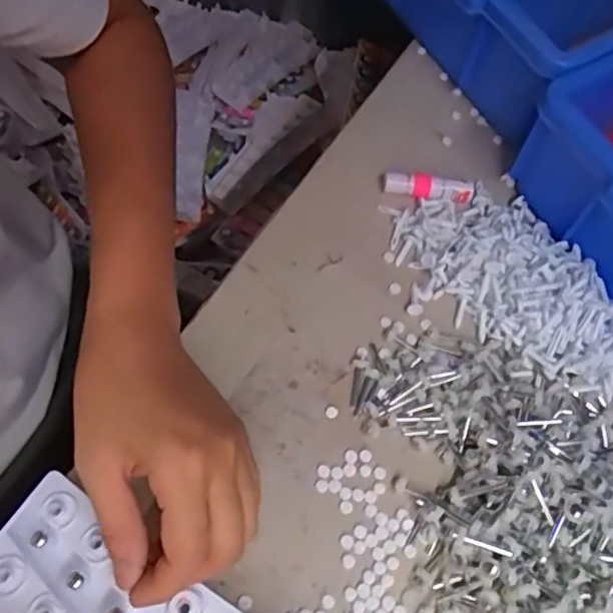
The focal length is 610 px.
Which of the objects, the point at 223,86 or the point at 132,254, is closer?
the point at 132,254

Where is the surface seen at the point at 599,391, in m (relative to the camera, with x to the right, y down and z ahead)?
(0.188, 0.054, 0.394)

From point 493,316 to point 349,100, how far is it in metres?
0.66

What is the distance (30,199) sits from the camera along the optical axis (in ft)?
1.41

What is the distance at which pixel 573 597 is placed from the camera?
0.32 metres

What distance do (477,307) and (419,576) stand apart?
0.577ft

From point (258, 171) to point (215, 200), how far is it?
0.252 feet

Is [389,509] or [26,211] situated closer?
[389,509]

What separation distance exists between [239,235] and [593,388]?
59.8 cm

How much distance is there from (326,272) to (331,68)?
0.73m

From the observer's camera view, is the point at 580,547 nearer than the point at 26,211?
Yes

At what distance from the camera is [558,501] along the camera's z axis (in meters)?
0.35

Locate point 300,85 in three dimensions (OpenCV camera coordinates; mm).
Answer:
(-10, -382, 1060)

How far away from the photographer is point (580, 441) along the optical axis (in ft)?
1.23

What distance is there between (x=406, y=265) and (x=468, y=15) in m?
0.18

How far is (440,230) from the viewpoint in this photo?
43.9 centimetres

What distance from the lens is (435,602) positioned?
342 millimetres

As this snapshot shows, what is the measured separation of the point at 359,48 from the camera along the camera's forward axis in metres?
1.02

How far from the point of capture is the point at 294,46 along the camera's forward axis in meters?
1.09

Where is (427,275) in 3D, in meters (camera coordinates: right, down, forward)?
(0.084, -0.021, 0.428)

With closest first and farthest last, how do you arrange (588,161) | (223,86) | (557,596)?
(557,596) → (588,161) → (223,86)

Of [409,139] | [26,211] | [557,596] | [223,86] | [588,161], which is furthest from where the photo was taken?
[223,86]

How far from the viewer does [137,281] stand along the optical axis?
0.34 m
